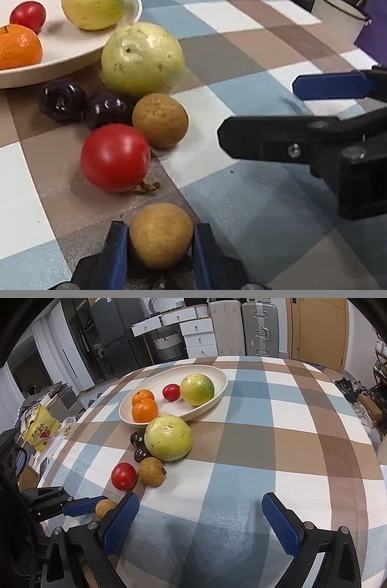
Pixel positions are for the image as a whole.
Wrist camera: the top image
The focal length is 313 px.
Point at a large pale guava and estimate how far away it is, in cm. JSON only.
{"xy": [142, 58], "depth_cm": 15.7}
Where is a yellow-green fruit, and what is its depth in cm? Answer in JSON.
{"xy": [93, 0], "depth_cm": 21.0}
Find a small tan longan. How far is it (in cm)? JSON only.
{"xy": [162, 236], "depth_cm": 11.2}
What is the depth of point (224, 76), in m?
0.228
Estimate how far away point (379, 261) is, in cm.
13.8
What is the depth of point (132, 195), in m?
0.151
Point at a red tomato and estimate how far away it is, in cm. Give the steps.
Position in the image: (116, 157)
Edges: (79, 158), (150, 158)
Span in pixels = 150 - 79 = 71 px
True span ≈ 3.2 cm
Depth = focal length · true span / span in pixels = 313 · 3.2 / 71 = 14.1 cm
